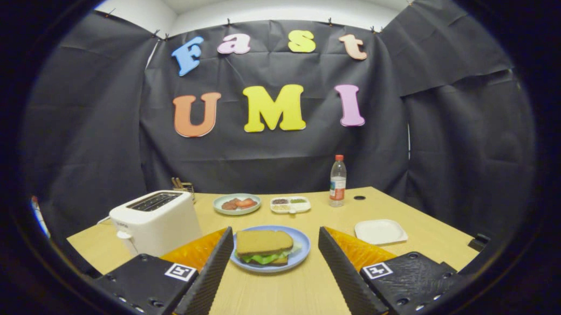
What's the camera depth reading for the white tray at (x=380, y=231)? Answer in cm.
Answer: 38.0
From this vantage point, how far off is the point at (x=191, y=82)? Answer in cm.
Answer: 93.1
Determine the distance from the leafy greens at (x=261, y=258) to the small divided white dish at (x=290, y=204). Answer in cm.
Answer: 39.1
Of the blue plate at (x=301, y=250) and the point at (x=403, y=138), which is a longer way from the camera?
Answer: point at (x=403, y=138)
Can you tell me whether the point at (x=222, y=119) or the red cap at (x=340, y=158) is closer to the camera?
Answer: red cap at (x=340, y=158)
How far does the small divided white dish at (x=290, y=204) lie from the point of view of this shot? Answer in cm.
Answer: 68.3
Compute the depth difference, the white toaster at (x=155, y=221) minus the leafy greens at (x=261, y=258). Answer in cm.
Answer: -8.1
